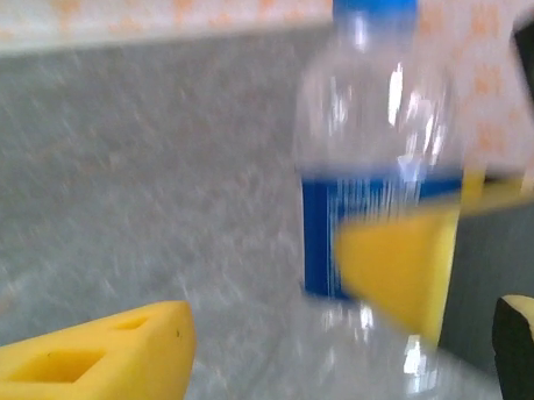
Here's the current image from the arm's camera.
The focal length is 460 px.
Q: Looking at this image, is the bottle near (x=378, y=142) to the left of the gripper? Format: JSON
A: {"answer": false}
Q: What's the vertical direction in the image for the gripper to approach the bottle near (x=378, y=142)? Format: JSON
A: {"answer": "up"}
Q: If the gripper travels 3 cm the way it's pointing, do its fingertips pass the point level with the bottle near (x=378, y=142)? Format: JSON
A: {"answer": false}
